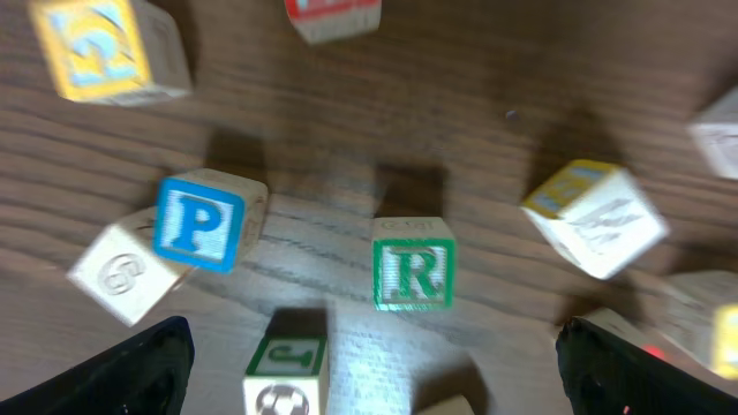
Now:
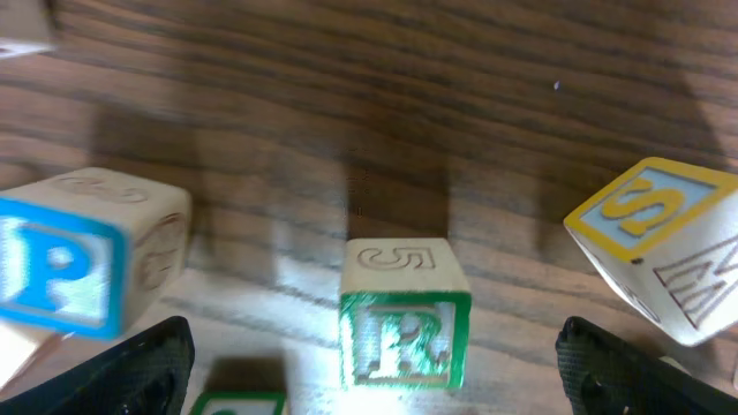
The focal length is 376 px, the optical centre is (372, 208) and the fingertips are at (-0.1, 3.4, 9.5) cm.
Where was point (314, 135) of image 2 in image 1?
[353, 146]
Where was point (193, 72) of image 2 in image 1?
[276, 107]
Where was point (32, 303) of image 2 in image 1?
[180, 247]
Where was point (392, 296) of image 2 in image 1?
[405, 242]
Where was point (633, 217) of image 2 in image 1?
[563, 196]
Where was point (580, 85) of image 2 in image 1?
[526, 114]
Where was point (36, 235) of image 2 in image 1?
[190, 202]
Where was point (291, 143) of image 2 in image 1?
[337, 152]
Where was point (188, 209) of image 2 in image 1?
[266, 196]
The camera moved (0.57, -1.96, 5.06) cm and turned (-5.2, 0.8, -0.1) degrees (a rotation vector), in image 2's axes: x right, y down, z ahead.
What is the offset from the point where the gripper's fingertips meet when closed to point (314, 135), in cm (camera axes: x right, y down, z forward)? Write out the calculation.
In image 1: (353, 146)
Lens distortion: small
With the camera's turn undone = (353, 146) rotated by (5.2, -0.8, 0.1) degrees = (347, 110)
Parallax in x = 347 − 314 = 33 px
Pixels from centre = 347 − 372 = -25 px
Depth = (focal length × move right − pixels from centre × move ahead) / parallax = (376 × 0.57 − (-25) × 5.06) / 33 = (214.32 − (-126.5)) / 33 = 340.82 / 33 = 10.3 cm
Right of the camera = (x − centre x) × depth / focal length = (314 − 372) × 10.3 / 376 = -1.6 cm
Down from the camera = (y − centre y) × depth / focal length = (135 − 208) × 10.3 / 376 = -2.0 cm
From the fingertips = (right, down, depth) − fingertips = (-1.6, -2.0, 10.3) − (-0.1, 3.4, 9.5) = (-1.5, -5.4, 0.8) cm
Is that point where the fingertips would close? no
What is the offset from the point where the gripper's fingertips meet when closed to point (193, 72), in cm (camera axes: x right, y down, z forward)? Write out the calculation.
In image 1: (276, 107)
Lens distortion: small
With the camera's turn undone = (276, 107) rotated by (5.2, -0.8, 0.1) degrees = (268, 69)
Parallax in x = 268 − 193 = 75 px
Pixels from centre = 268 − 372 = -104 px
Depth = (focal length × move right − pixels from centre × move ahead) / parallax = (376 × 0.57 − (-104) × 5.06) / 75 = (214.32 − (-526.24)) / 75 = 740.56 / 75 = 9.9 cm
Right of the camera = (x − centre x) × depth / focal length = (193 − 372) × 9.9 / 376 = -4.7 cm
Down from the camera = (y − centre y) × depth / focal length = (72 − 208) × 9.9 / 376 = -3.6 cm
From the fingertips = (right, down, depth) − fingertips = (-4.7, -3.6, 9.9) − (-0.1, 3.4, 9.5) = (-4.6, -7.0, 0.4) cm
Is that point where the fingertips would close? no
